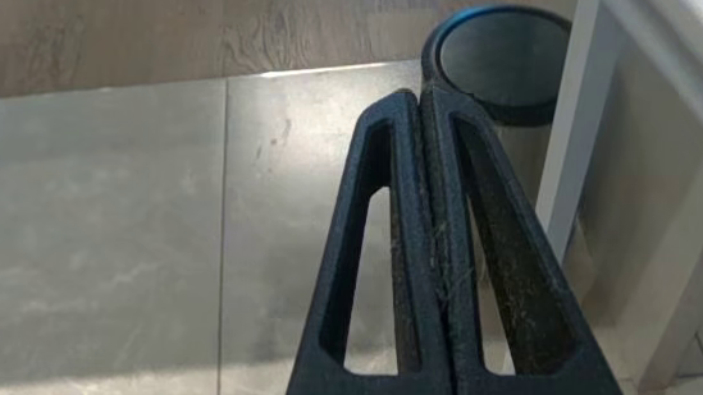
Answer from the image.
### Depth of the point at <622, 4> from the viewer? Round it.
Roughly 38 cm from the viewpoint.

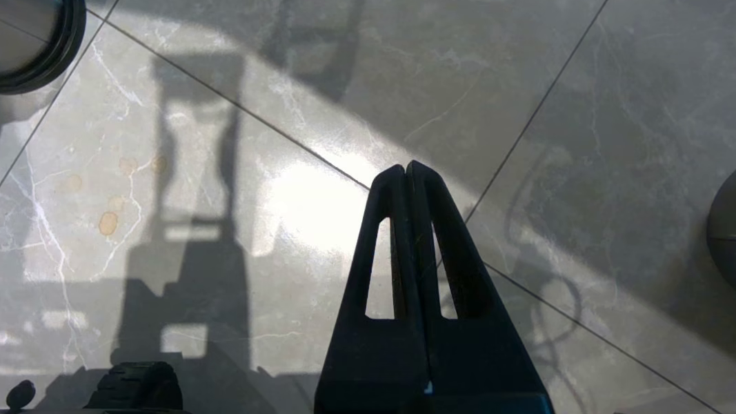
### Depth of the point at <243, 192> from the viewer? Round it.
Roughly 62 cm from the viewpoint.

